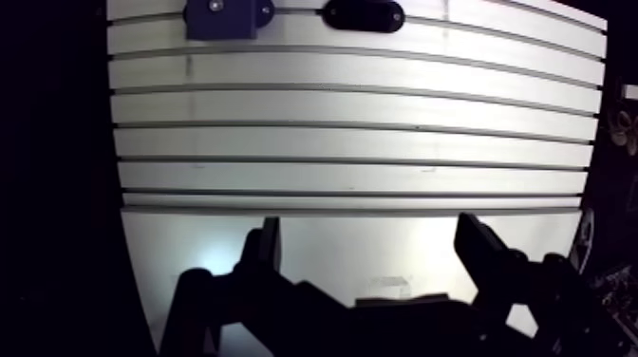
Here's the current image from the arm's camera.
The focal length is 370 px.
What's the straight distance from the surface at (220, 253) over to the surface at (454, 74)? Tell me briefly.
Approximately 0.431 m.
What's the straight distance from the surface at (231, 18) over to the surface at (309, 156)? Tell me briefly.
Approximately 0.214 m.
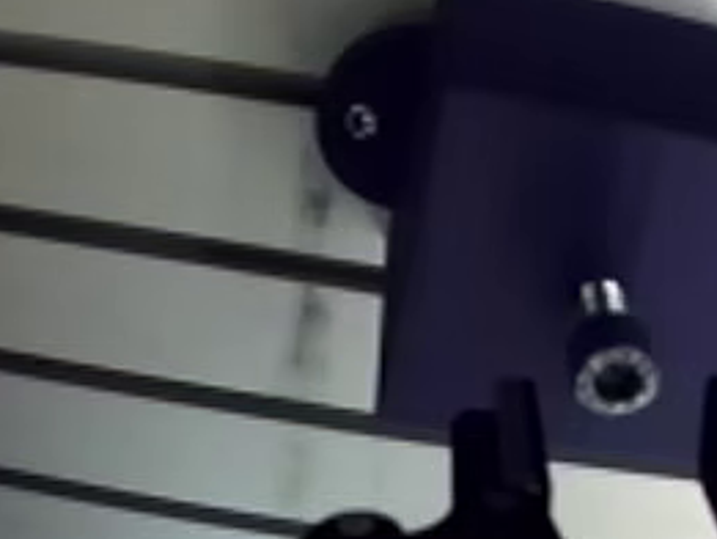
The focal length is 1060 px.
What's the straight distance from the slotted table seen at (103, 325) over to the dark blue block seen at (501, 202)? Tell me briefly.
Approximately 0.150 m.
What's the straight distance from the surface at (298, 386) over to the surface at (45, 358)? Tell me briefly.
Approximately 0.079 m.
